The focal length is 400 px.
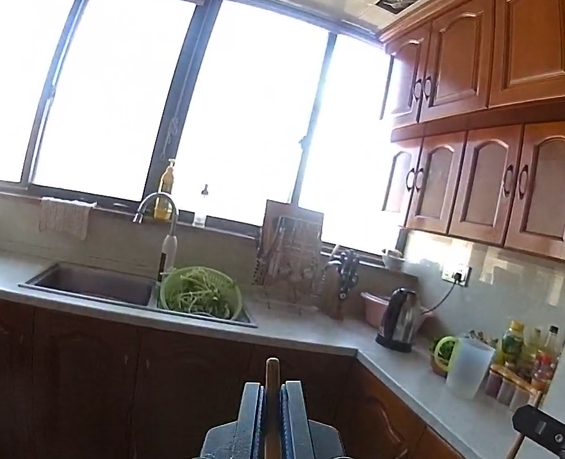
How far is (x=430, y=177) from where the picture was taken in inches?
62.64

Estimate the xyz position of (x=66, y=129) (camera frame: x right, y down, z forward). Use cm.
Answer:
(-103.3, -52.2, 168.4)

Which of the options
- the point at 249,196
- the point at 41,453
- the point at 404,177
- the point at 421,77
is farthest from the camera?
the point at 249,196

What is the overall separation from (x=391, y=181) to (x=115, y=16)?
5.339 feet

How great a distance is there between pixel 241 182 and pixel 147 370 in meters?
1.043

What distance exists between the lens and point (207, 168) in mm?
1854

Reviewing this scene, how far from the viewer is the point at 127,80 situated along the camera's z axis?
174.4cm

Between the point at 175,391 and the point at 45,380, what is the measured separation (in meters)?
0.436

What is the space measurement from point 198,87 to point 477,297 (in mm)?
1591

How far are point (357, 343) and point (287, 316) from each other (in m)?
0.297

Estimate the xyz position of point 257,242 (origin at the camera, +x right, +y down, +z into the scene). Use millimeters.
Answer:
(-111, 54, 1744)

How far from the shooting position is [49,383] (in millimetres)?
1035

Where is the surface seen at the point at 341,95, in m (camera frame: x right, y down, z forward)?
(0.311, -0.720, 2.021)

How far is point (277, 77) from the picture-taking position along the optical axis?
1.931 metres

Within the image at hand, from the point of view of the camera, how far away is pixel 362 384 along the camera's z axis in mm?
1195

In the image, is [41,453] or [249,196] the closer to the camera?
[41,453]

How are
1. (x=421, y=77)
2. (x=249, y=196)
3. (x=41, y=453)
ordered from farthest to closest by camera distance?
(x=249, y=196)
(x=421, y=77)
(x=41, y=453)

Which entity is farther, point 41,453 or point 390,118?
point 390,118

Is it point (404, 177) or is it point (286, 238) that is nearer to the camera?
point (286, 238)

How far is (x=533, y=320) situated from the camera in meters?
1.181

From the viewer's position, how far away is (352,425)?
3.896 feet

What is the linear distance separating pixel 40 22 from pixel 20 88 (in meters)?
0.378

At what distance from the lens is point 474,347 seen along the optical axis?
1022 millimetres
